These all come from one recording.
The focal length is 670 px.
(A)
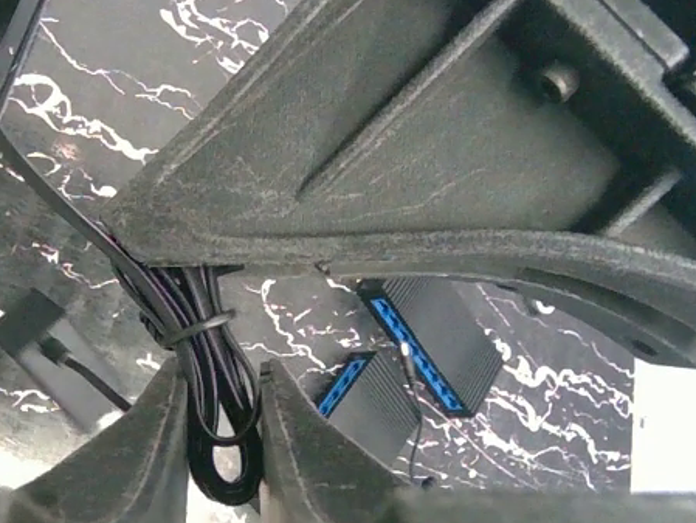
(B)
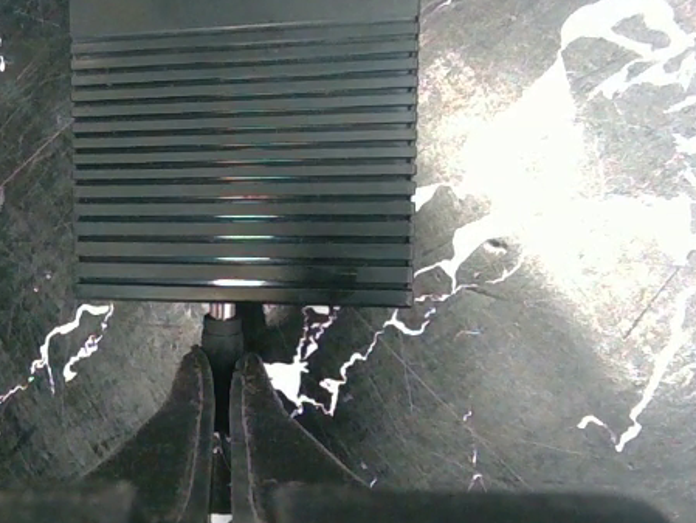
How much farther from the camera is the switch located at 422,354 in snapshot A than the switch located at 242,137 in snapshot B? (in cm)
41.9cm
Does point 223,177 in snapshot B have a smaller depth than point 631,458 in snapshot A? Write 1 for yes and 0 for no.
1
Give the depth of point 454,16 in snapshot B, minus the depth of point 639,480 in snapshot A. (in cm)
-62.4cm
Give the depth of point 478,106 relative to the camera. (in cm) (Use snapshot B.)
14.6cm
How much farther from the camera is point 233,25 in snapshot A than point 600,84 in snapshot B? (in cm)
34.8cm
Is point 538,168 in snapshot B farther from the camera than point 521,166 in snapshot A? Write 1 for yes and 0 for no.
1
